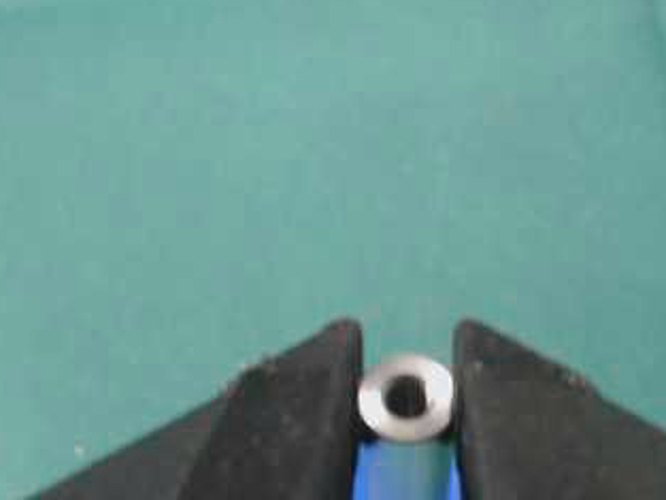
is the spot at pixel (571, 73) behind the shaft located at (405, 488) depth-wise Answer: Yes.
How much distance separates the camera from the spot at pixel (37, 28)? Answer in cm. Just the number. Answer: 31.5
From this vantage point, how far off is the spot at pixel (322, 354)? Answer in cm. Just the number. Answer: 13.7
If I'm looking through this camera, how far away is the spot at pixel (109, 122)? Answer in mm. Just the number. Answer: 300
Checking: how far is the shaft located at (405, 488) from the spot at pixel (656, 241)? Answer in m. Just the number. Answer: 0.140
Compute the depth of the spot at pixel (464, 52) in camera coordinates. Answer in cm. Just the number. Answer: 30.5
